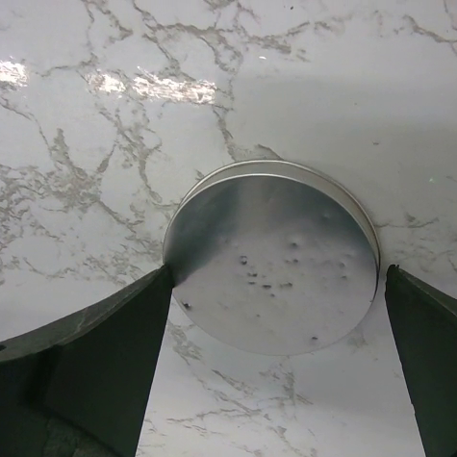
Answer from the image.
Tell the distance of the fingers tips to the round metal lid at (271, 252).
Around 14 mm
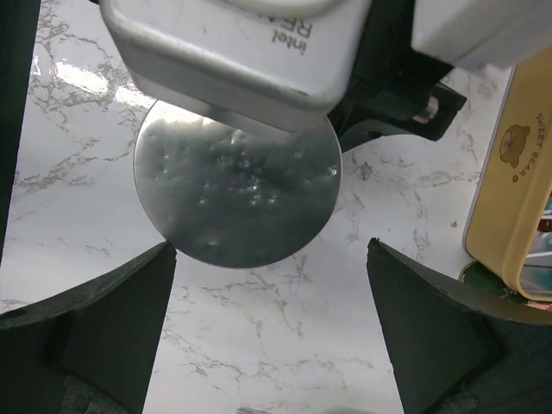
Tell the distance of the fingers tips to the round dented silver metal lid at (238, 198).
Around 30 mm
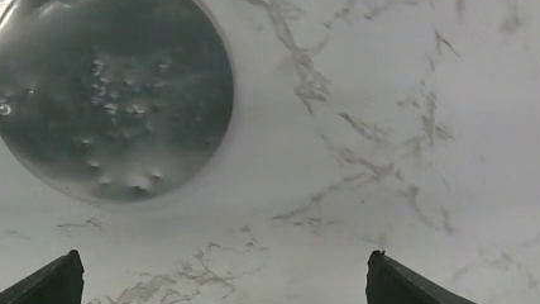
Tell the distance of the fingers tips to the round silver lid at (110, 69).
Around 83 mm
